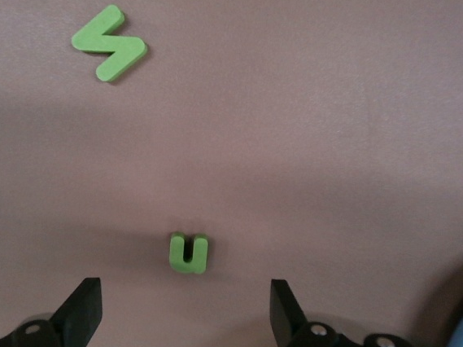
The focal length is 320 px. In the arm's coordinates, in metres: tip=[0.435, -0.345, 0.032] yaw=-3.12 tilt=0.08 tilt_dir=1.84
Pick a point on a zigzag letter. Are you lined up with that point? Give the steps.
Zigzag letter: at (109, 42)
Where the gripper would land: (187, 270)
Gap right in the picture ≈ -0.038 m
Gap up in the picture ≈ 0.135 m
Picture right, in the arm's axes = (cos(yaw), sin(yaw)) = (cos(-3.12), sin(-3.12)) = (-1.000, -0.022)
Picture up, in the arm's axes = (-sin(yaw), cos(yaw)) = (0.022, -1.000)
Move = gap right × picture right + gap up × picture up = -0.038 × (-1.000, -0.022) + 0.135 × (0.022, -1.000) = (0.041, -0.134) m
New position = tip + move = (0.435, -0.345) + (0.041, -0.134) = (0.476, -0.479) m
Distance to move = √(0.041² + (-0.134)²) = 0.140 m
Lined up (within 0.02 m)? 0.140 ≥ 0.02, so no
